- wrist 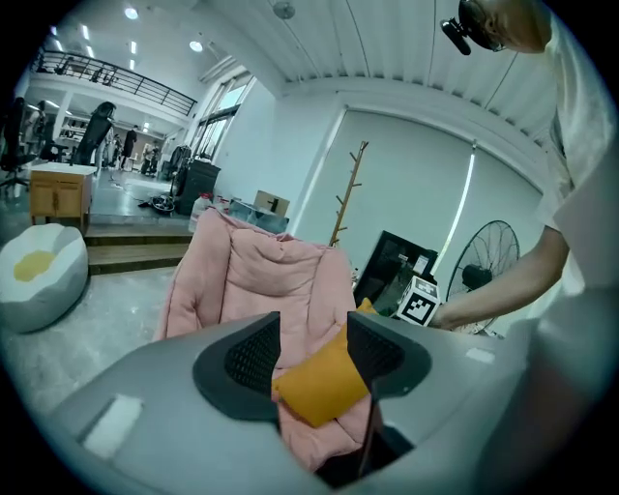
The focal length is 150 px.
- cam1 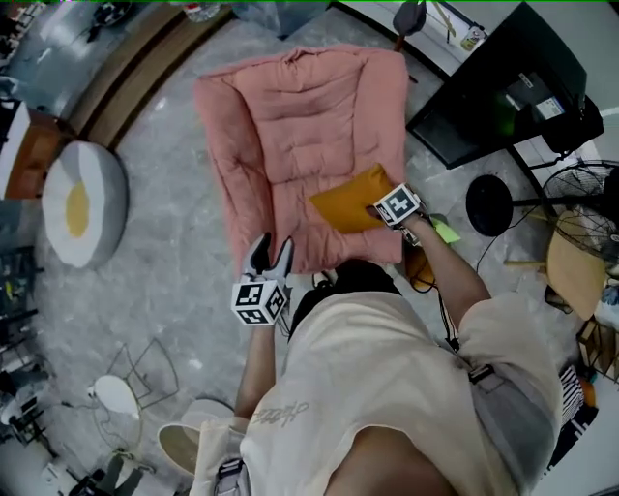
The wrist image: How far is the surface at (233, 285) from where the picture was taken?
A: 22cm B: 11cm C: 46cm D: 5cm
C
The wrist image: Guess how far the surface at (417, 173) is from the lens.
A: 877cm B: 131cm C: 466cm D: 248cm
B
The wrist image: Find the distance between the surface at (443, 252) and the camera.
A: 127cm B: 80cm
A
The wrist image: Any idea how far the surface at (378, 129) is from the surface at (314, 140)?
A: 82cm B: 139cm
A
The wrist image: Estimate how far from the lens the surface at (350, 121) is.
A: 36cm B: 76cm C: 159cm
C
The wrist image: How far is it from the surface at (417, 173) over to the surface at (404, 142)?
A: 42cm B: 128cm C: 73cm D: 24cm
A
